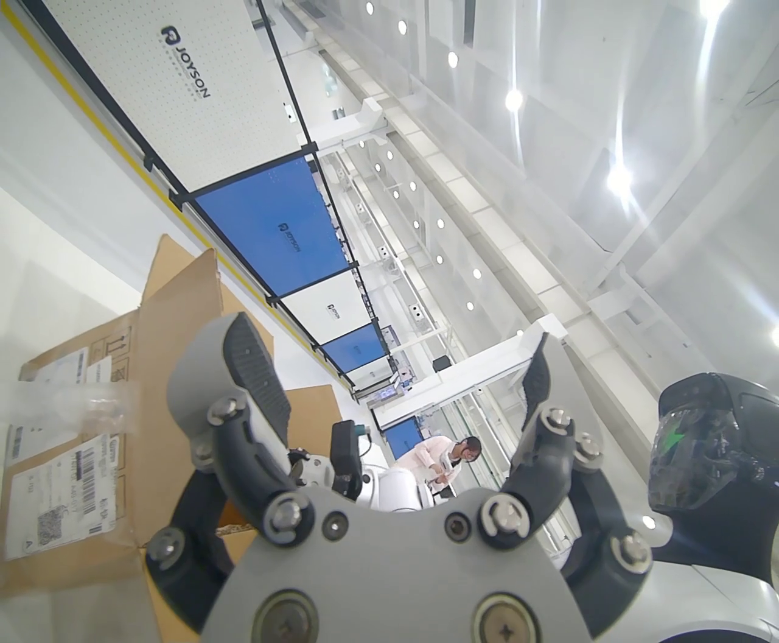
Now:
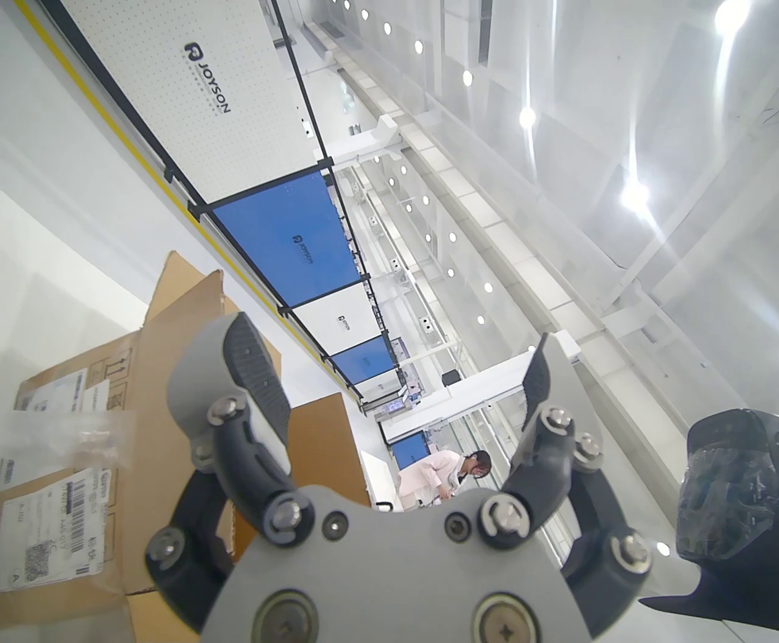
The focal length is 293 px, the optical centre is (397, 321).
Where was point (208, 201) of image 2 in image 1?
[190, 189]
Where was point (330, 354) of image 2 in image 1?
[320, 343]
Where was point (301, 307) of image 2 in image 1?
[289, 297]
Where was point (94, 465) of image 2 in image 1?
[102, 432]
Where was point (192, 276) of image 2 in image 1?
[183, 258]
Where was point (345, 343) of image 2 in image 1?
[335, 331]
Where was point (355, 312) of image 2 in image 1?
[345, 300]
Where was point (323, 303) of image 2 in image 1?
[312, 292]
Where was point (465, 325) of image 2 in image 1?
[454, 311]
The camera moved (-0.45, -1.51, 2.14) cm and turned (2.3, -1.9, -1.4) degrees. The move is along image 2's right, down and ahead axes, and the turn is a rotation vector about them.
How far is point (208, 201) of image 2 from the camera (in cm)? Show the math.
Same point in image 1: (190, 189)
Lens distortion: too large to triangulate
Depth by eye ≈ 219.3 cm
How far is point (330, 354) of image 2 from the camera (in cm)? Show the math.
Same point in image 1: (320, 343)
Lens distortion: small
Without the rotation = (320, 343) rotated by (-2.3, 1.9, 1.4) degrees = (329, 353)
Parallax in x = 329 − 330 = -1 px, too small to triangulate
Depth by eye ≈ 434.4 cm
